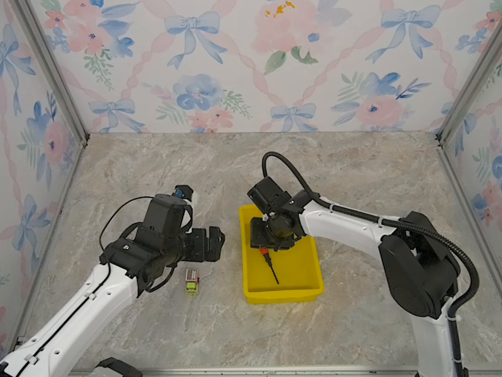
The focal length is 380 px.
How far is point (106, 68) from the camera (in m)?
1.071
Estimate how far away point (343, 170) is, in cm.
114.2
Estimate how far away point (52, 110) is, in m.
1.095
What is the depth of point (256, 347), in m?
0.829
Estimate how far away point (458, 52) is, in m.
1.025
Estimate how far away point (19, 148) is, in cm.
92.4
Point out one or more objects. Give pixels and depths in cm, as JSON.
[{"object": "small green grey toy", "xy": [192, 277], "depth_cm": 88.9}]
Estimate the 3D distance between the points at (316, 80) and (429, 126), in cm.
43.9
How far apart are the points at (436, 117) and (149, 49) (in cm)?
90.7
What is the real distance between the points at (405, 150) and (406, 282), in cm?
75.6
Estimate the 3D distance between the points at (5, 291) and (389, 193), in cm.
100.3
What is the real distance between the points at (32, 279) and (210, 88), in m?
0.706
